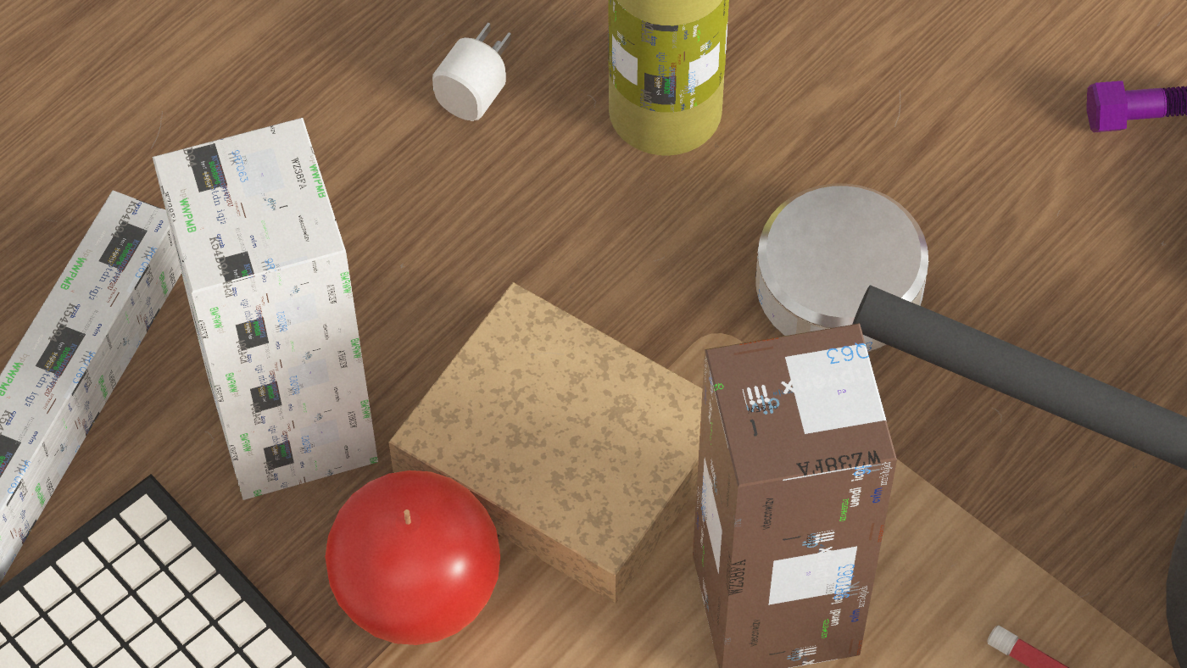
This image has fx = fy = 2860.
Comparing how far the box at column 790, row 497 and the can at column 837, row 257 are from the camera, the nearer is the box.
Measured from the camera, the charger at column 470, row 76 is 148 cm away.
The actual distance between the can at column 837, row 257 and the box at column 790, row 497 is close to 26 cm.
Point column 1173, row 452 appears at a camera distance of 128 cm.
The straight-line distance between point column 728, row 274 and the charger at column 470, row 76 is 17 cm.
